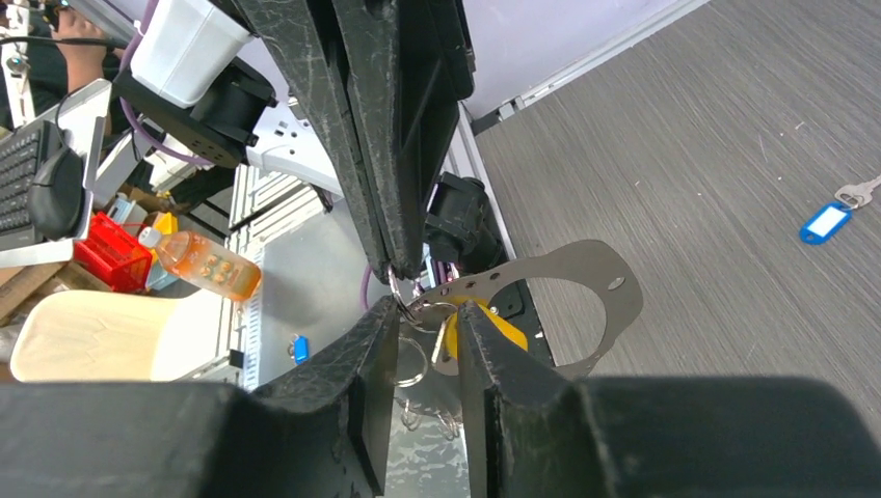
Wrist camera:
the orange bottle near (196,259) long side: 20.3cm
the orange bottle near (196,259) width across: 7.6cm
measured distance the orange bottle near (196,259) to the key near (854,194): 84.4cm
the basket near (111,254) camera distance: 258.1cm
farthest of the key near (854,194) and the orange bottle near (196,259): the orange bottle
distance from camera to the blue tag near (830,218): 41.6cm
